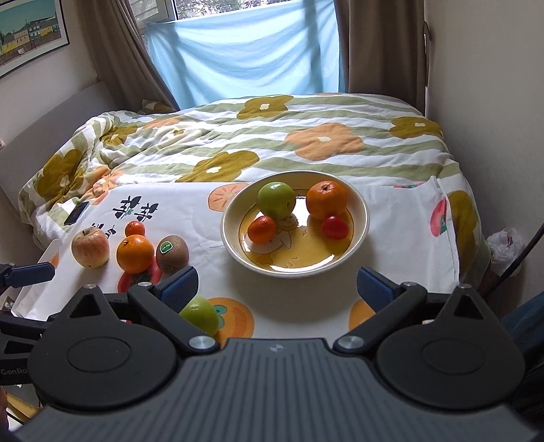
What is the distance between the camera and the green apple at (x=201, y=315) in millimeters? Leave out the unit. Answer: 239
Say the depth of the yellow-and-cream bowl at (x=238, y=252). Use millimeters. Leave out the unit. Answer: 320
From this vantage point, how far off is the spot at (x=236, y=326) in millimeters? Leave out the unit. Answer: 267
How much distance separates the camera from the spot at (x=139, y=297) in millimeters? Leave out the unit. Answer: 77
Which is closer: the spot at (x=305, y=121), the spot at (x=257, y=73)? Answer: spot at (x=305, y=121)
Where along the depth axis is the spot at (x=115, y=100), counting from the camera in millimeters? Leave out the unit. Answer: 1537
What's the distance from my viewpoint to the spot at (x=339, y=64) in millimeters? Leave out the unit. Answer: 1348
